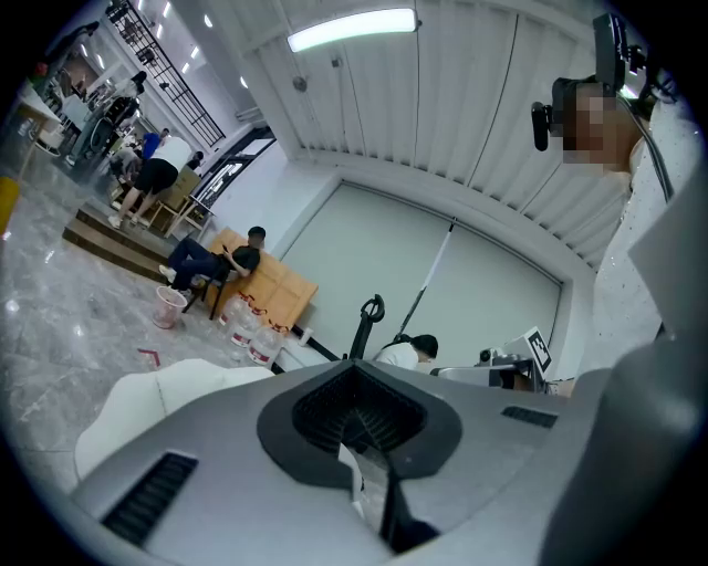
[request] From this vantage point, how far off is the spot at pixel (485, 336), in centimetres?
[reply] about 153.1 cm
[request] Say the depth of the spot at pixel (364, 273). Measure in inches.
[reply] about 80.4 in
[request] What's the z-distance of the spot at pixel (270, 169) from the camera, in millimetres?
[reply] about 2800 mm
